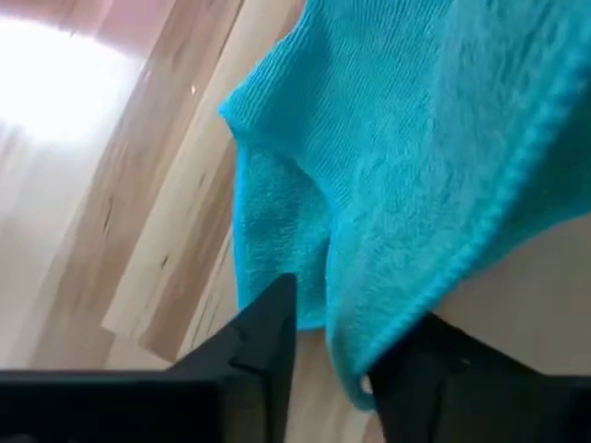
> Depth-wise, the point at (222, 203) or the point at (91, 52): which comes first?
It looks like the point at (222, 203) is nearer.
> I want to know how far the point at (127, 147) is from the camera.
193 mm, roughly.
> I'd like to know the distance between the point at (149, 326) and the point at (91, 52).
It comes to 145 mm.
